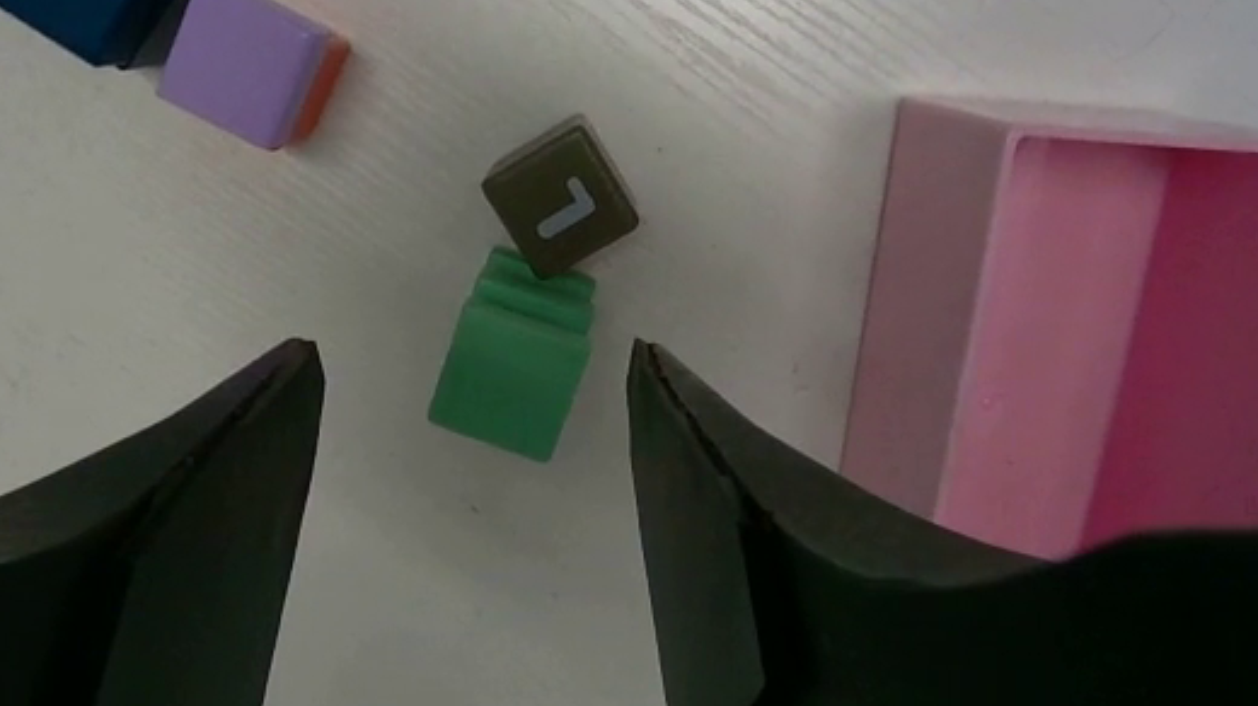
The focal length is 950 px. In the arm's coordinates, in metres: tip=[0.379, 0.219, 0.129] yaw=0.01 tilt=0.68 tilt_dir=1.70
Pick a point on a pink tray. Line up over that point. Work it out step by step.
Pink tray: at (1075, 359)
Where the gripper would land: (520, 251)
Offset right in the image ≈ 0.150 m
Offset up in the image ≈ -0.031 m
Image right, in the arm's axes = (cos(yaw), sin(yaw)) = (cos(0.01), sin(0.01)) = (1.000, 0.010)
Image up, in the arm's axes = (-sin(yaw), cos(yaw)) = (-0.010, 1.000)
Move = offset right × image right + offset up × image up = 0.150 × (1.000, 0.010) + (-0.031) × (-0.010, 1.000) = (0.150, -0.029) m
Goal = tip + move = (0.379, 0.219) + (0.150, -0.029) = (0.529, 0.190) m
Length of the move = √(0.150² + (-0.029)²) = 0.153 m
Already lined up (within 0.02 m)? 0.153 ≥ 0.02, so no
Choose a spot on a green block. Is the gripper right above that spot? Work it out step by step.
Green block: at (509, 378)
Where the gripper would land: (520, 251)
Offset right in the image ≈ 0.001 m
Offset up in the image ≈ -0.023 m
Image right, in the arm's axes = (cos(yaw), sin(yaw)) = (cos(0.01), sin(0.01)) = (1.000, 0.010)
Image up, in the arm's axes = (-sin(yaw), cos(yaw)) = (-0.010, 1.000)
Move = offset right × image right + offset up × image up = 0.001 × (1.000, 0.010) + (-0.023) × (-0.010, 1.000) = (0.001, -0.023) m
Goal = tip + move = (0.379, 0.219) + (0.001, -0.023) = (0.380, 0.196) m
Length of the move = √(0.001² + (-0.023)²) = 0.023 m
Lined up (within 0.02 m)? 0.023 ≥ 0.02, so no
